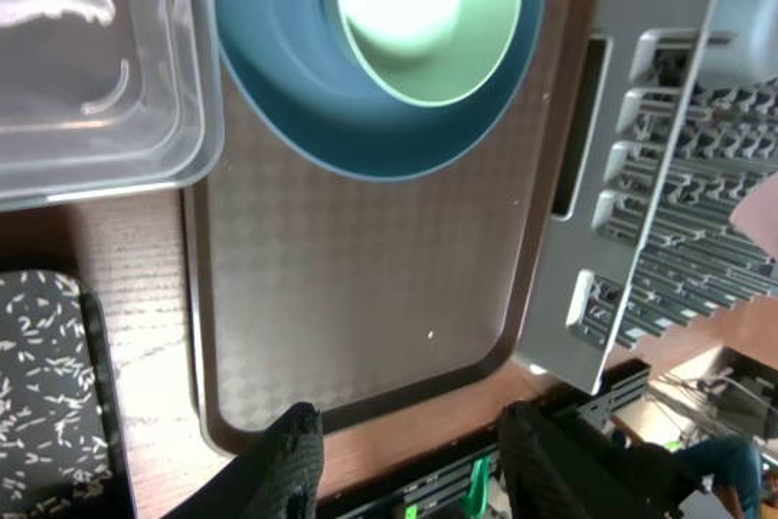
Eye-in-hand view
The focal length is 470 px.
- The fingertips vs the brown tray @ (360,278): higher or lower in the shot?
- In the shot, the fingertips appear lower than the brown tray @ (360,278).
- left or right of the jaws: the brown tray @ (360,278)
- Going by the photo, left.
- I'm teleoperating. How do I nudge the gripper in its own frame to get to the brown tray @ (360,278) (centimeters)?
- Move 3.4 centimeters left, 9.4 centimeters down and 23.6 centimeters forward.
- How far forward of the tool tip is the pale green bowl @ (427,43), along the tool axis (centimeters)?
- Roughly 26.1 centimeters.
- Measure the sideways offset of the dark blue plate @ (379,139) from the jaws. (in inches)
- About 0.7 inches left, I think.
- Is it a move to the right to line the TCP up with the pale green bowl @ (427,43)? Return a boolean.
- true
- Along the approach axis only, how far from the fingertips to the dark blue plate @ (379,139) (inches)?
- I'd say 8.9 inches.
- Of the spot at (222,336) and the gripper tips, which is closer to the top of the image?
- The spot at (222,336) is nearer the top of the image than the gripper tips.
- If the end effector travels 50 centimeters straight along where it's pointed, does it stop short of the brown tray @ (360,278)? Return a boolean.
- false
